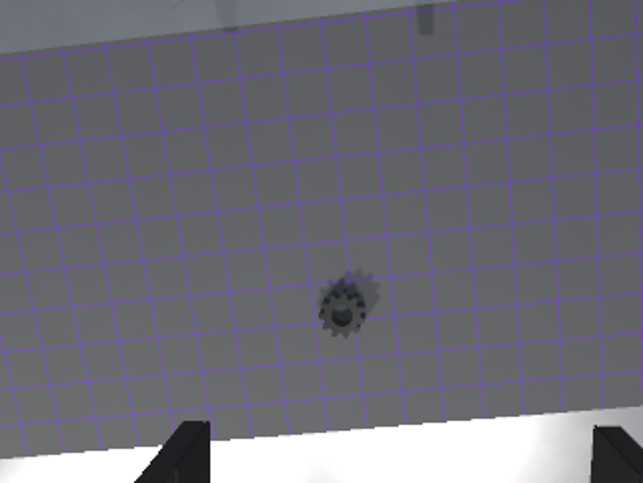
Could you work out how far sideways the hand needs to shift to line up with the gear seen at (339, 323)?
left by 3.1 cm
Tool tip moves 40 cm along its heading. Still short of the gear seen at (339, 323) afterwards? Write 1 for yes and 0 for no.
0
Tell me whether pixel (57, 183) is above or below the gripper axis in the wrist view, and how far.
up by 6.6 cm
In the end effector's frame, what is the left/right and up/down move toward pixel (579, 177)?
right by 13.6 cm, up by 7.0 cm
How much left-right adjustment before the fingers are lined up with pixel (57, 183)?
left by 23.2 cm
